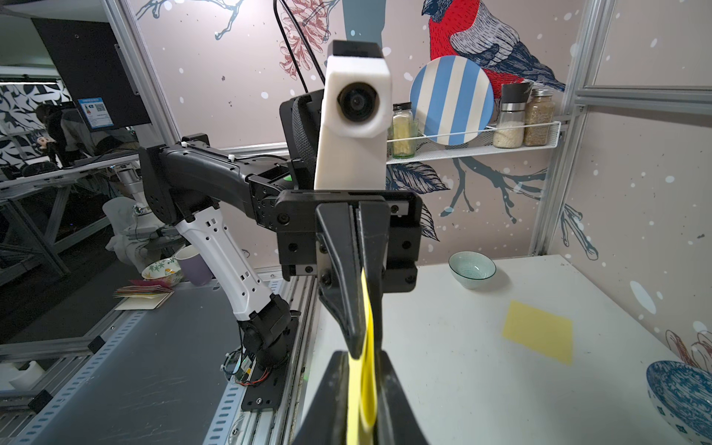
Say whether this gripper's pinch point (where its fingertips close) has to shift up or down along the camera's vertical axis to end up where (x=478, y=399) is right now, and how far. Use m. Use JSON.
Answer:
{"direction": "down", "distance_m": 0.245}

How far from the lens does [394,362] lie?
512mm

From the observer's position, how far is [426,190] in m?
0.738

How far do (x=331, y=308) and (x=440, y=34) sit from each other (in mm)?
652

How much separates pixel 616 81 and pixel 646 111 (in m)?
0.090

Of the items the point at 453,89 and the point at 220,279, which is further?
the point at 453,89

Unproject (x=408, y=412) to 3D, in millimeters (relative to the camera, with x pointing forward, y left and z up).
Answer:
(65, -13, -46)

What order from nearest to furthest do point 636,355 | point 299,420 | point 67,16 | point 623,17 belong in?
point 299,420, point 636,355, point 623,17, point 67,16

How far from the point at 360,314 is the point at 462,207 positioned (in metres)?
0.734

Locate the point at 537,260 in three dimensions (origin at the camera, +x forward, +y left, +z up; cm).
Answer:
(73.1, -52.7, -10.9)

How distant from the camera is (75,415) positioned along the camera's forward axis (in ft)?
1.583

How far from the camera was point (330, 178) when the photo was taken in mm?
166

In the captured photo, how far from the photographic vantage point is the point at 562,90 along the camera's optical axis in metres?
0.626

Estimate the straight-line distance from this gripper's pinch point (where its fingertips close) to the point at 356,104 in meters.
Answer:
0.113

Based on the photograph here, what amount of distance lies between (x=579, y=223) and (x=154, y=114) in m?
1.124

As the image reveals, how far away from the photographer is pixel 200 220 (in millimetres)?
413

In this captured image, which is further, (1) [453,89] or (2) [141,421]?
(1) [453,89]

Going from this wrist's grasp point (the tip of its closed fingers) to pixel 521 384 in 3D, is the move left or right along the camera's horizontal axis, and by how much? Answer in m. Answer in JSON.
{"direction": "right", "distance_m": 0.297}

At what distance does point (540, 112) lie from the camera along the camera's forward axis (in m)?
0.559

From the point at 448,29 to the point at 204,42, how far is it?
557mm

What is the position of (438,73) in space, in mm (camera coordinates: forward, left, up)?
(600, -194, 328)

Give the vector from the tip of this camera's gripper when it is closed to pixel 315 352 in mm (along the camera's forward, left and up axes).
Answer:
(460, 94, -223)

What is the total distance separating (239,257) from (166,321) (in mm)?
402

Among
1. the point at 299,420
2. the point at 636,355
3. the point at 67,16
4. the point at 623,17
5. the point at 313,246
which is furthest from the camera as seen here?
the point at 67,16

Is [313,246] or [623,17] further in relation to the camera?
[623,17]

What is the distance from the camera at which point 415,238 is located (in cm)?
18.0

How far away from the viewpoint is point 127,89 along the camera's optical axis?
670 millimetres
